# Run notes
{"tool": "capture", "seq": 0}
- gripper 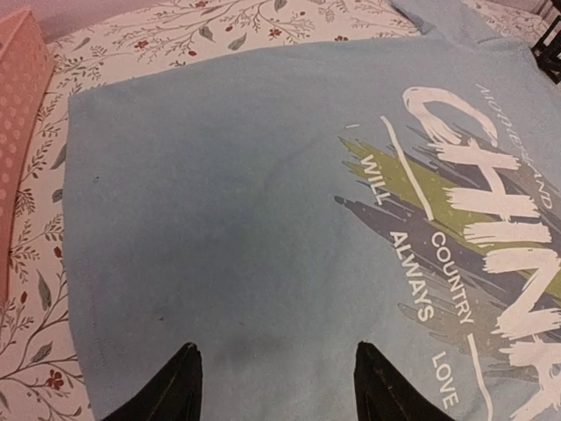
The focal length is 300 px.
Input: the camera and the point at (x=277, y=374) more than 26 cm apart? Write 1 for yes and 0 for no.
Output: 0
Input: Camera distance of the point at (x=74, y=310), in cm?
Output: ~16.8 cm
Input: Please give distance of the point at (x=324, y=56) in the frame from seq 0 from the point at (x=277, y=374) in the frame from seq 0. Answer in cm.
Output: ~27.0 cm
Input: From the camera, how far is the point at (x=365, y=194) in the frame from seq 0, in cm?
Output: ~20.9 cm
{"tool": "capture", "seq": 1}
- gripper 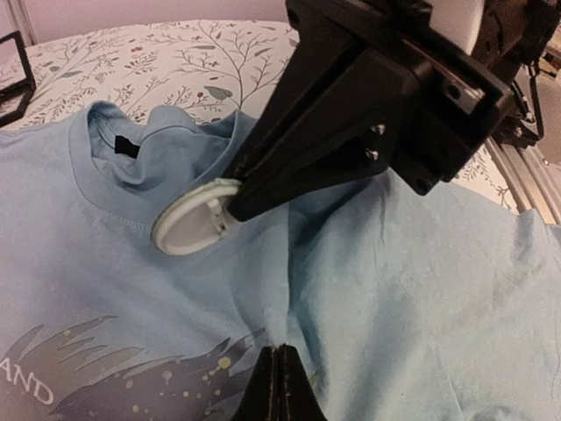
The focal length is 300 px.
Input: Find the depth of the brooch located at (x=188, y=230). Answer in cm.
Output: ~11.3 cm
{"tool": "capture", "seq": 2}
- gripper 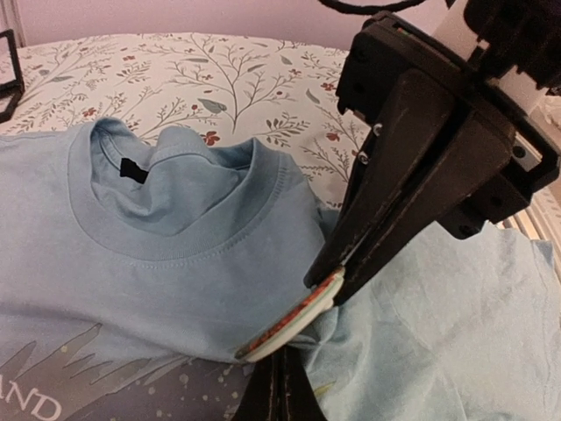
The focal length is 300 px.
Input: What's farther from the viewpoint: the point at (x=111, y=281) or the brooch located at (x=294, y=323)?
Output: the point at (x=111, y=281)
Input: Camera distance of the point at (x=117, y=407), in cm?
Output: ~9.9 cm
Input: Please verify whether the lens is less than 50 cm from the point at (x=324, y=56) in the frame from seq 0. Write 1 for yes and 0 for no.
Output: 1
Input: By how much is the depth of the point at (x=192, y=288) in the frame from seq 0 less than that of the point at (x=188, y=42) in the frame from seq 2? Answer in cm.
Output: 17.7 cm
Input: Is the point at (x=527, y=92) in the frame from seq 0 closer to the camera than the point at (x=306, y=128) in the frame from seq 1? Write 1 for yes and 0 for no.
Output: 0
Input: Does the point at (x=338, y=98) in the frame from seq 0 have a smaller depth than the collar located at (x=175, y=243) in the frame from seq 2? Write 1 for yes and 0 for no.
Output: 0
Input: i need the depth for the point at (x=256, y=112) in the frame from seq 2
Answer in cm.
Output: ~25.7 cm
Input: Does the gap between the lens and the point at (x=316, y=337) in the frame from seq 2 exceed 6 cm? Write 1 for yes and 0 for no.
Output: 1
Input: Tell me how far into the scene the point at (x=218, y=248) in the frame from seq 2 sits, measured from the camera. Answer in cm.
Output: ~15.4 cm
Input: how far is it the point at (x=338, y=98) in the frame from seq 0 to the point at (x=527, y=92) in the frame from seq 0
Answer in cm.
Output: ~28.0 cm
